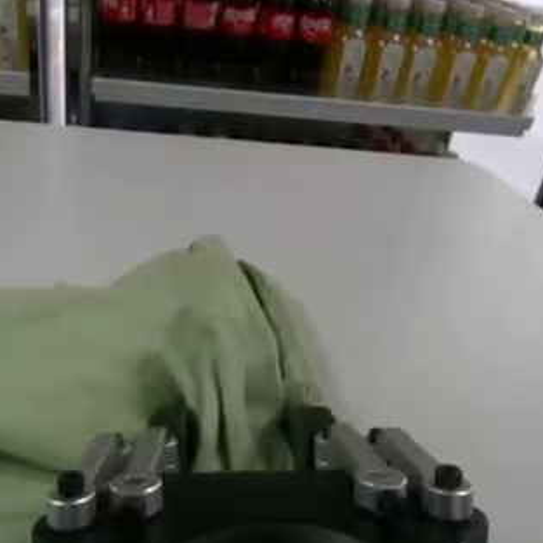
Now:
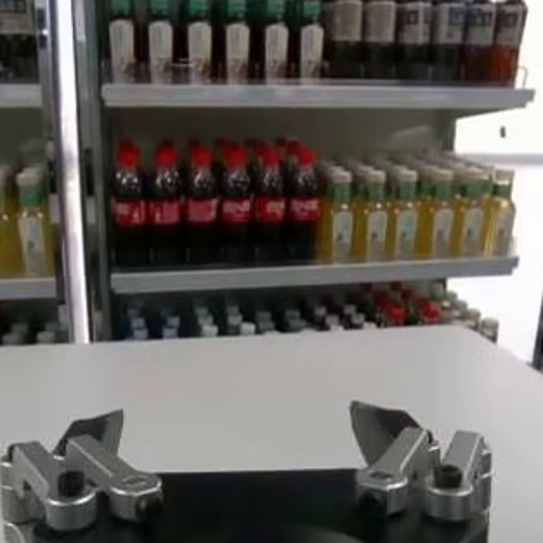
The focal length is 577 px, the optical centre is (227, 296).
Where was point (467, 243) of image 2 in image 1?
[483, 95]
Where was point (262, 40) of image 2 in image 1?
out of view
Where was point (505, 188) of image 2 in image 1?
[538, 36]
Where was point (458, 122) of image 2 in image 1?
out of view
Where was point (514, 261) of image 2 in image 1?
[527, 122]
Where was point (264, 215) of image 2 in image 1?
[269, 30]
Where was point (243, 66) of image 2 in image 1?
out of view
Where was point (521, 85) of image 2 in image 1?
out of view
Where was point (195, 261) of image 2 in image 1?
[186, 74]
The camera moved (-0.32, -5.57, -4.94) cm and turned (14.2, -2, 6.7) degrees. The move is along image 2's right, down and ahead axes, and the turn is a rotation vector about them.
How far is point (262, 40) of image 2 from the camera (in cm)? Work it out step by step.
In image 1: out of view, so can't triangulate
Depth by eye ≈ 111.5 cm
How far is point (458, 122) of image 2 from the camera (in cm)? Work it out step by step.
In image 1: out of view, so can't triangulate
Depth by eye ≈ 153.1 cm
